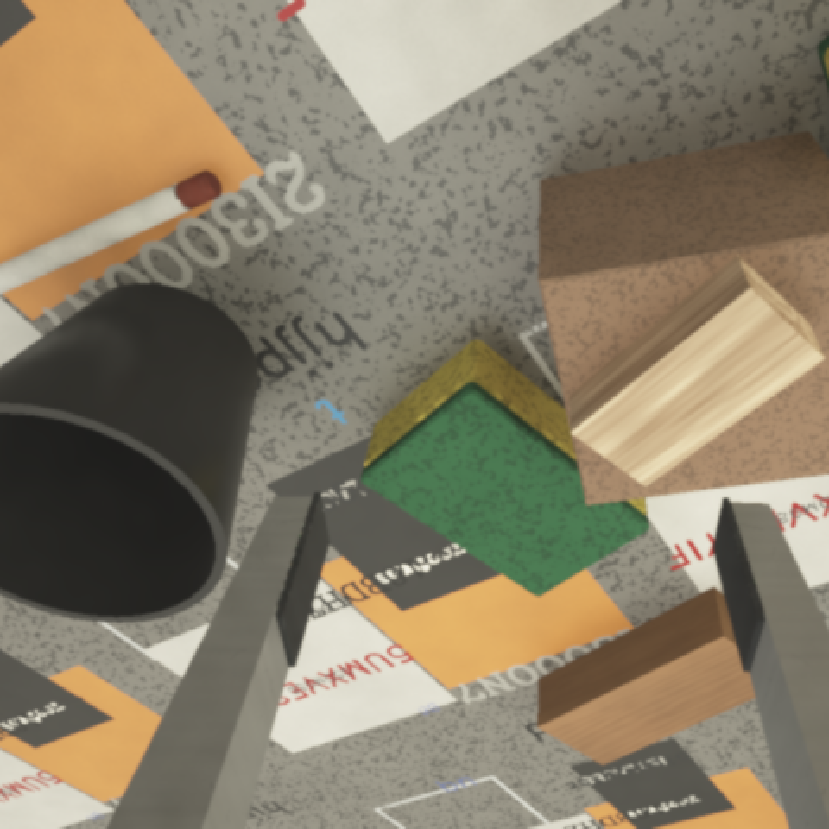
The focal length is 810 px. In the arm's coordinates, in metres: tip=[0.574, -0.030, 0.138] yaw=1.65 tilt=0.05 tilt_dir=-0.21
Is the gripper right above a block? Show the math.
Block: pixel (693, 373)
Spot straight below the gripper: (532, 197)
Gap right in the picture ≈ 0.038 m
Gap up in the picture ≈ -0.008 m
Picture right, in the arm's axes = (cos(yaw), sin(yaw)) = (cos(1.65), sin(1.65)) = (-0.079, 0.997)
Picture up, in the arm's axes = (-sin(yaw), cos(yaw)) = (-0.997, -0.079)
Move = gap right · picture right + gap up · picture up = 0.038 · (-0.079, 0.997) + (-0.008) · (-0.997, -0.079) = (0.005, 0.039) m
Goal = tip + move = (0.574, -0.030) + (0.005, 0.039) = (0.579, 0.009) m
Length of the move = √(0.005² + 0.039²) = 0.039 m
Lined up (within 0.02 m)? 0.039 ≥ 0.02, so no
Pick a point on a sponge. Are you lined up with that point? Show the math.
Sponge: pixel (496, 472)
Spot straight below the gripper: (532, 197)
Gap right in the picture ≈ -0.010 m
Gap up in the picture ≈ -0.084 m
Picture right, in the arm's axes = (cos(yaw), sin(yaw)) = (cos(1.65), sin(1.65)) = (-0.079, 0.997)
Picture up, in the arm's axes = (-sin(yaw), cos(yaw)) = (-0.997, -0.079)
Move = gap right · picture right + gap up · picture up = -0.010 · (-0.079, 0.997) + (-0.084) · (-0.997, -0.079) = (0.085, -0.003) m
Goal = tip + move = (0.574, -0.030) + (0.085, -0.003) = (0.659, -0.033) m
Length of the move = √(0.085² + (-0.003)²) = 0.085 m
Lined up (within 0.02 m)? 0.085 ≥ 0.02, so no
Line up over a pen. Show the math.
Pen: pixel (101, 234)
Spot straight below the gripper: (532, 197)
Gap right in the picture ≈ -0.130 m
Gap up in the picture ≈ -0.012 m
Picture right, in the arm's axes = (cos(yaw), sin(yaw)) = (cos(1.65), sin(1.65)) = (-0.079, 0.997)
Picture up, in the arm's axes = (-sin(yaw), cos(yaw)) = (-0.997, -0.079)
Move = gap right · picture right + gap up · picture up = -0.130 · (-0.079, 0.997) + (-0.012) · (-0.997, -0.079) = (0.022, -0.129) m
Goal = tip + move = (0.574, -0.030) + (0.022, -0.129) = (0.596, -0.159) m
Length of the move = √(0.022² + (-0.129)²) = 0.131 m
Lined up already (within 0.02 m)? 0.131 ≥ 0.02, so no
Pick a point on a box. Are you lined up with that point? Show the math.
Box: pixel (677, 242)
Spot straight below the gripper: (532, 197)
Gap right in the picture ≈ 0.035 m
Gap up in the picture ≈ 0.013 m, after correcting for the viewing angle (in raw pixels, the point is below the landing spot)
Picture right, in the arm's axes = (cos(yaw), sin(yaw)) = (cos(1.65), sin(1.65)) = (-0.079, 0.997)
Picture up, in the arm's axes = (-sin(yaw), cos(yaw)) = (-0.997, -0.079)
Move = gap right · picture right + gap up · picture up = 0.035 · (-0.079, 0.997) + 0.013 · (-0.997, -0.079) = (-0.016, 0.034) m
Goal = tip + move = (0.574, -0.030) + (-0.016, 0.034) = (0.558, 0.004) m
Length of the move = √((-0.016)² + 0.034²) = 0.038 m
Lined up (within 0.02 m)? 0.038 ≥ 0.02, so no
